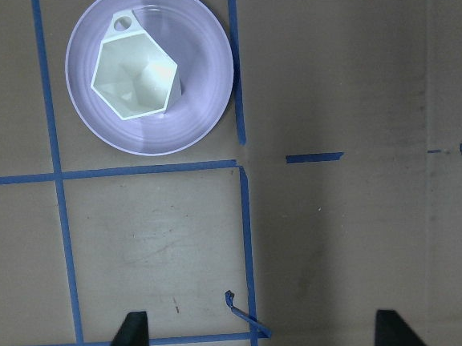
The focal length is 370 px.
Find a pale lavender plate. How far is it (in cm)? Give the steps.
Position in the image: (176, 19)
Edges: (66, 71), (233, 71)
Size in the image = 233 - 66 = 167 px
Real size ≈ 19.8 cm
Depth = focal length × real size / size in the image = 370 × 19.8 / 167 = 43.9 cm
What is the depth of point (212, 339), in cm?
51.4
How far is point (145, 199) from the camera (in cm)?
48.6
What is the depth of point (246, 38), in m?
0.456
